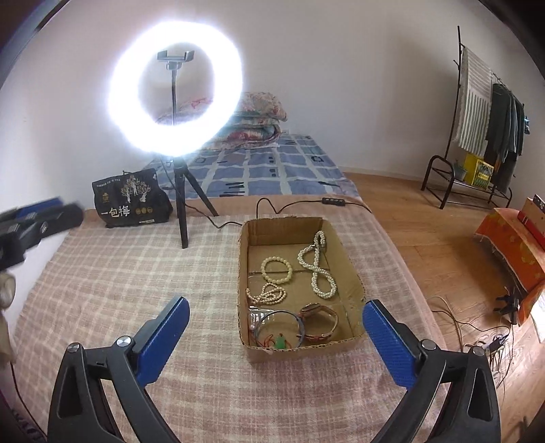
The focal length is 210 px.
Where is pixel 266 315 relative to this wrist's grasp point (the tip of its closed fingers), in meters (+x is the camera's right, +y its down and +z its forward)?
(-0.013, 0.078, 0.162)

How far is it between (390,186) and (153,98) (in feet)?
6.12

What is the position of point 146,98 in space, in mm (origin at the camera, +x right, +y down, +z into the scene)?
(-717, -781, 825)

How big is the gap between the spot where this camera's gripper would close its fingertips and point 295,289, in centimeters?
23.0

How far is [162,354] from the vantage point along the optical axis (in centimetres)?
7.1

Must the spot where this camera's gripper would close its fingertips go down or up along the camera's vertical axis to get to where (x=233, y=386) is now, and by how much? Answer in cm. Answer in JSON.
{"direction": "down", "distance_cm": 16.0}

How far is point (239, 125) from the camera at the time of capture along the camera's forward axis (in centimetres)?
99.4

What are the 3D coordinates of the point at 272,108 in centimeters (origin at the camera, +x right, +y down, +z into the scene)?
(-0.9, -64.7, 91.3)

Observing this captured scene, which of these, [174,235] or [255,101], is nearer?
[174,235]

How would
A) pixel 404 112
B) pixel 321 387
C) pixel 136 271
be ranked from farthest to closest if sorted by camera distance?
pixel 404 112
pixel 136 271
pixel 321 387

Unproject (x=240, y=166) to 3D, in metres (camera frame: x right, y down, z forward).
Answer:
(-0.144, -0.305, 0.866)

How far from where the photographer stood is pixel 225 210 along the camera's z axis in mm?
549

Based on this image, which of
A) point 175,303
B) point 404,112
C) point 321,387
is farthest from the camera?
point 404,112

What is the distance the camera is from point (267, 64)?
1128 millimetres

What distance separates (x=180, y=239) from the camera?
0.46m

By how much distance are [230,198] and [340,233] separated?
325 mm

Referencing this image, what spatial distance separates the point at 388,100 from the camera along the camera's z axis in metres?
1.26

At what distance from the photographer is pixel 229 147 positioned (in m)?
1.07

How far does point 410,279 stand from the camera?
1.191 ft

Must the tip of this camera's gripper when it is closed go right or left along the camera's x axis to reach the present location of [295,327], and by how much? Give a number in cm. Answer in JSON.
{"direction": "right", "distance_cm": 3.0}

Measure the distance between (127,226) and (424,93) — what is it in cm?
223.4

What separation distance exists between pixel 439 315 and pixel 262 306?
2.556 ft

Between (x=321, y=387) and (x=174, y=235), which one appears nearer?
(x=321, y=387)

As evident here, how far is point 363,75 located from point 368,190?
3.099 feet

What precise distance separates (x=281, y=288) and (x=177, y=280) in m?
0.19

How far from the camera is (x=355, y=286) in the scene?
0.983ft

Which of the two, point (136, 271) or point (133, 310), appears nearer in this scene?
point (133, 310)
